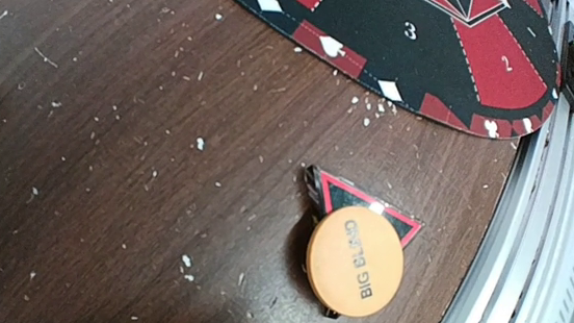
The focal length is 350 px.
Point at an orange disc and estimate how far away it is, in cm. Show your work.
Pixel: (354, 253)
Edge pixels: (355, 206), (355, 316)
Size in the image = 316 - 206 = 110 px
Physical size ≈ 4.7 cm
Depth = focal length · physical size / size in the image = 350 · 4.7 / 110 = 15.0 cm
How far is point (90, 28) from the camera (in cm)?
14.4
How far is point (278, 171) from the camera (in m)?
0.157
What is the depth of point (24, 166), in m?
0.126
